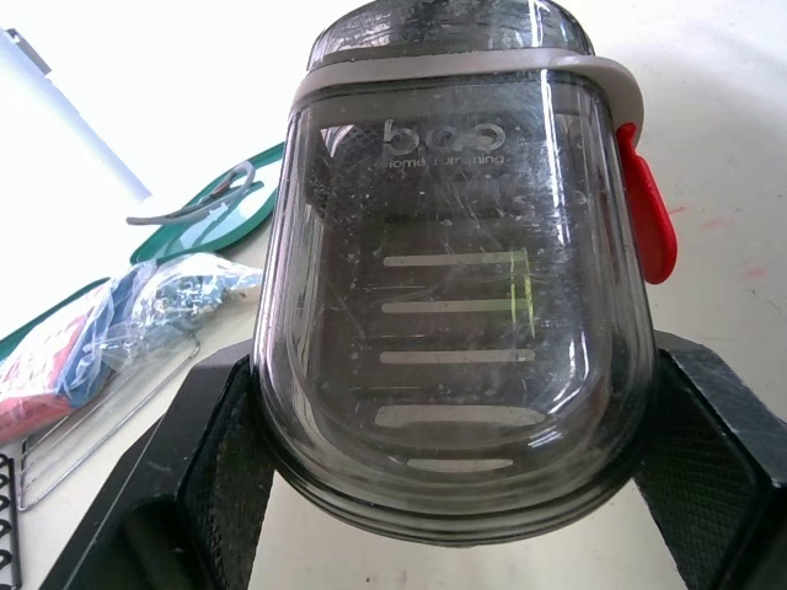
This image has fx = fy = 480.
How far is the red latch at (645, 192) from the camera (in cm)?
9.4
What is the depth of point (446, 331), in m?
0.076
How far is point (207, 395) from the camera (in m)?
0.071
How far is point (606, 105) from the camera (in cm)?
8.9
